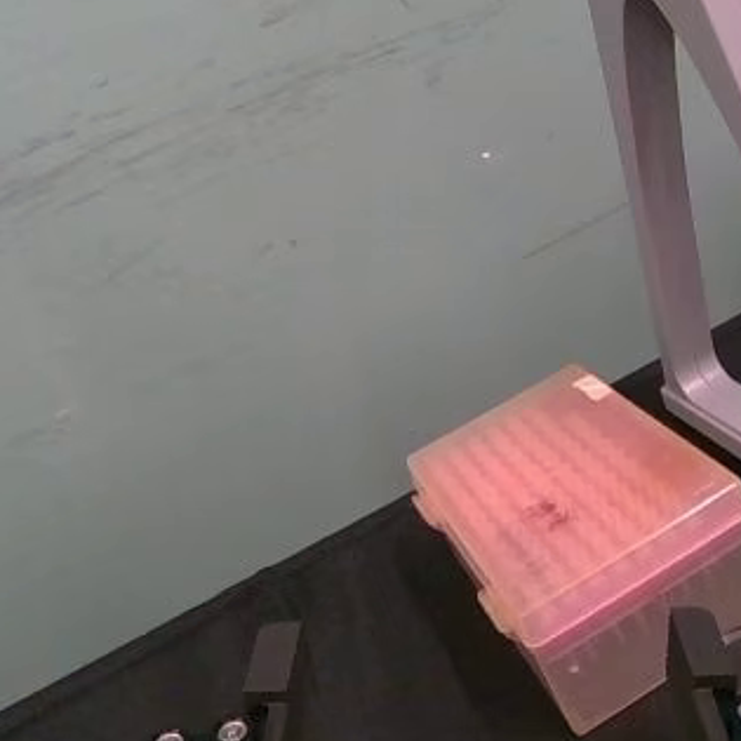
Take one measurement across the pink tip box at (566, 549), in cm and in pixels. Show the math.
True span ≈ 8.2 cm
Endpoints: (480, 607), (710, 455)
Span in pixels = √((710 − 480)² + (607 − 455)²) = 276 px
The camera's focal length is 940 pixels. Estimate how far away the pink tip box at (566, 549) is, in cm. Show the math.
Depth = focal length × true span / span in pixels = 940 × 8.2 / 276 = 27.9 cm
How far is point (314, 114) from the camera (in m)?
0.658
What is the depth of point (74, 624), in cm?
71.9
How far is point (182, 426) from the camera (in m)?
0.698
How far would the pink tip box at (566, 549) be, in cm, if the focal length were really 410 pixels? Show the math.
Depth = focal length × true span / span in pixels = 410 × 8.2 / 276 = 12.2 cm
